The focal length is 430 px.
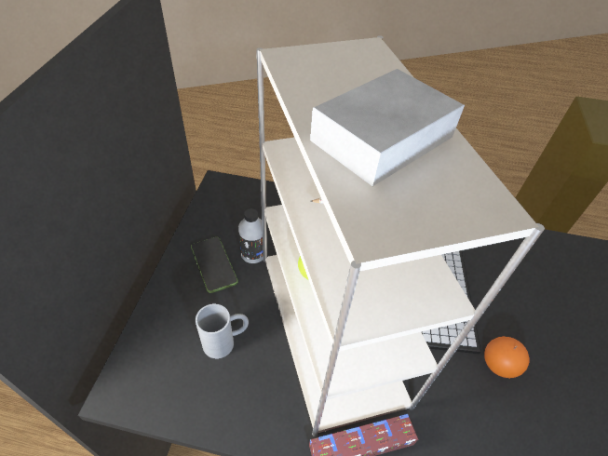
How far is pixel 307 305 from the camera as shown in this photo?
2.520 feet

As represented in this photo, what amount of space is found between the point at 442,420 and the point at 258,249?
0.525 m

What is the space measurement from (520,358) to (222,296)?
0.627 m

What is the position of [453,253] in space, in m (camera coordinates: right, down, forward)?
(0.370, 0.064, 1.085)

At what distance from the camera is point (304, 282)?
80.1cm

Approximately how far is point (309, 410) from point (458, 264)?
0.510 meters

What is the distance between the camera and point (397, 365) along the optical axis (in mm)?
703

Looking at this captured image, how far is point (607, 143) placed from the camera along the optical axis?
1.669m

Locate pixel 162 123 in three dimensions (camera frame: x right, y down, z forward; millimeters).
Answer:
(-345, -254, 1050)

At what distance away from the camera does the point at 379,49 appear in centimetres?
68.0

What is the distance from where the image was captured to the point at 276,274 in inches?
40.08

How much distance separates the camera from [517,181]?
2667 millimetres

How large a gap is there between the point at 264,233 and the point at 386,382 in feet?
1.418

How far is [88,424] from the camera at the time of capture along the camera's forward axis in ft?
3.117

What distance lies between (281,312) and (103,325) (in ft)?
1.297

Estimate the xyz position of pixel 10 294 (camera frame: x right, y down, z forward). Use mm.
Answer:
(-450, 102, 647)

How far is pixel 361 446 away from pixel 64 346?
58.4 centimetres

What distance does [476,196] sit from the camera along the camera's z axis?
18.56 inches
